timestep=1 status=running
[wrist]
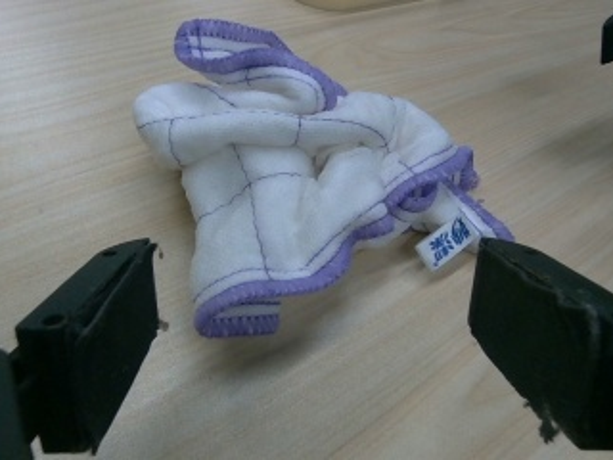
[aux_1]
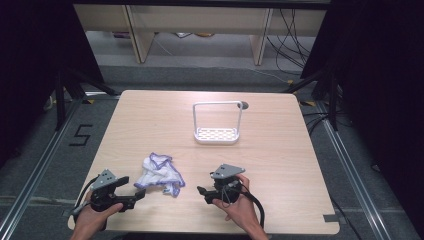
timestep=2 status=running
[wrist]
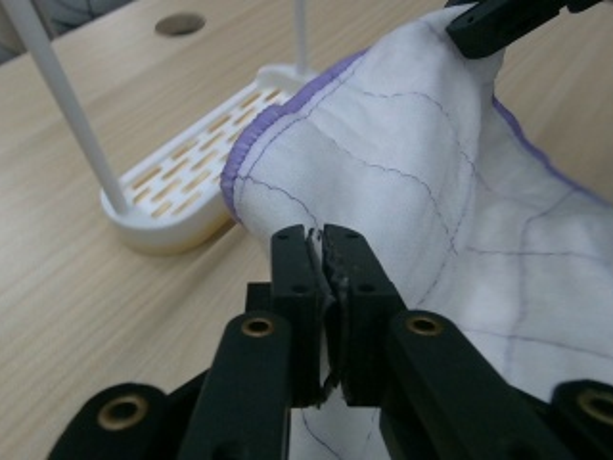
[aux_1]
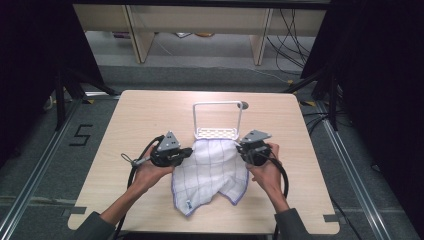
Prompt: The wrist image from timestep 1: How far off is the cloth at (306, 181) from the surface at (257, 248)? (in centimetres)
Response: 3.1 centimetres.

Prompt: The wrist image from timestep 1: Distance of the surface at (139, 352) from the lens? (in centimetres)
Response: 8.2 centimetres.

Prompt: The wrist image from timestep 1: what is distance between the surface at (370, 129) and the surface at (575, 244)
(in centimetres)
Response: 12.5 centimetres.

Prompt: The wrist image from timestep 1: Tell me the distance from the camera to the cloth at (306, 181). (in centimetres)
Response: 14.2 centimetres.

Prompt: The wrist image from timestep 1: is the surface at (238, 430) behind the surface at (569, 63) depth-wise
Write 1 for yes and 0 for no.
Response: 0

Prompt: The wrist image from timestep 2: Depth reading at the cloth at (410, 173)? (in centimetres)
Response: 15.3 centimetres.

